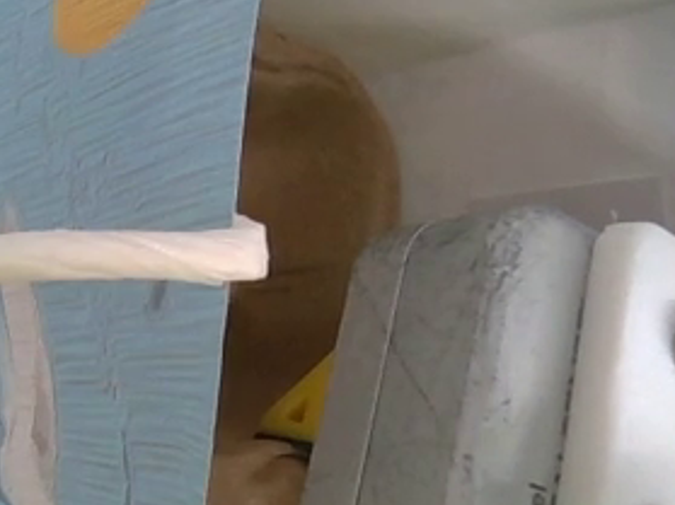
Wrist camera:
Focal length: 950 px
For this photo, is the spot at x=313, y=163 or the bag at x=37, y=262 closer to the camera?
bag at x=37, y=262

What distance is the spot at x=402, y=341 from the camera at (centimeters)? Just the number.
10.0

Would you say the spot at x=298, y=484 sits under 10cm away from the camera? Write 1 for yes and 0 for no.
0

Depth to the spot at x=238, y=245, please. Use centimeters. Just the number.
8.7

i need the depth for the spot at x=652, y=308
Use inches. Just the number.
3.7

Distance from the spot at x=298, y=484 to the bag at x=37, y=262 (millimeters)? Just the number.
103

